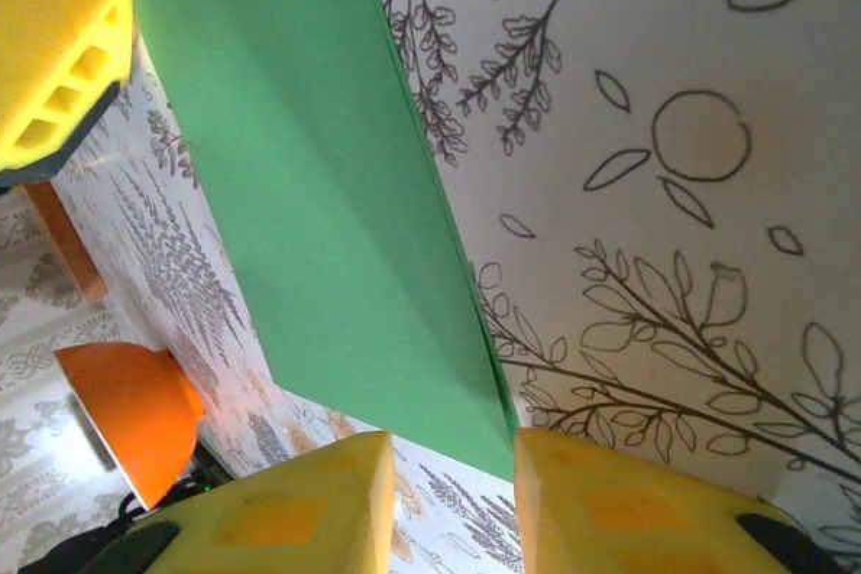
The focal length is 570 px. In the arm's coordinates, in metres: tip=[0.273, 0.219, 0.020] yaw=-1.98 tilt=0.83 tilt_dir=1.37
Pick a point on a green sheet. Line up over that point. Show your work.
Green sheet: pixel (259, 13)
Where the gripper would land: (497, 421)
Gap right in the picture ≈ -0.056 m
Gap up in the picture ≈ 0.061 m
Picture right, in the arm's axes = (cos(yaw), sin(yaw)) = (cos(-1.98), sin(-1.98)) = (-0.398, -0.917)
Picture up, in the arm's axes = (-sin(yaw), cos(yaw)) = (0.917, -0.398)
Move = gap right × picture right + gap up × picture up = -0.056 × (-0.398, -0.917) + 0.061 × (0.917, -0.398) = (0.078, 0.027) m
New position = tip + move = (0.273, 0.219) + (0.078, 0.027) = (0.351, 0.246) m
Distance to move = √(0.078² + 0.027²) = 0.083 m
Lined up to begin with (within 0.02 m)? 0.083 ≥ 0.02, so no
